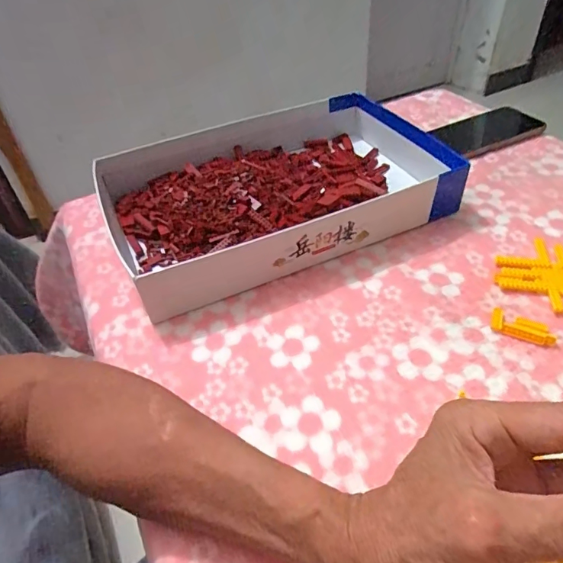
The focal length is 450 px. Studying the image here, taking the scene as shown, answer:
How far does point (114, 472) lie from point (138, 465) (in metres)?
0.015

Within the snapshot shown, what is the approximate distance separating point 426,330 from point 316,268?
12.0cm

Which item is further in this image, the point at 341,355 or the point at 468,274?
the point at 468,274

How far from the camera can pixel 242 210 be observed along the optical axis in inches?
18.69

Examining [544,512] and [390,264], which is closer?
[544,512]

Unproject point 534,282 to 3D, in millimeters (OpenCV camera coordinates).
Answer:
(231, 1, 408)

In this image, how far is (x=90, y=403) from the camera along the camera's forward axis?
0.275 metres

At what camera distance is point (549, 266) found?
0.423 m

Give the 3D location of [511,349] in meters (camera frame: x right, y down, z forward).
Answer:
(0.188, 0.055, 0.363)

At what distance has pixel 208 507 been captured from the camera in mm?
243

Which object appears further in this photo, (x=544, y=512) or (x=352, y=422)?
(x=352, y=422)

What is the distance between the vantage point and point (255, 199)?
19.05 inches

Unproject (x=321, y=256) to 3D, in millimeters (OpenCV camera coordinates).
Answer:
(39, -24, 438)

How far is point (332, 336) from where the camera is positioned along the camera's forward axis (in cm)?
38.2

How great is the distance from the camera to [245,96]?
50.6cm

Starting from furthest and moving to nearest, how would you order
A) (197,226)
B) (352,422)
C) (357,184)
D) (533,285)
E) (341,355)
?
(357,184) → (197,226) → (533,285) → (341,355) → (352,422)

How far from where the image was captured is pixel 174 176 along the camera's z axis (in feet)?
1.744

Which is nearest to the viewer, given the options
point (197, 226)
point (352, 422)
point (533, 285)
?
point (352, 422)

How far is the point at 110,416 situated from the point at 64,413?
2.9cm

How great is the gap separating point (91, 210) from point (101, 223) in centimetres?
2.6

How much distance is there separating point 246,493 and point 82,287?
0.967 ft

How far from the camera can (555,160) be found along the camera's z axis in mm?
561

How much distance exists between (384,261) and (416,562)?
1.008 ft
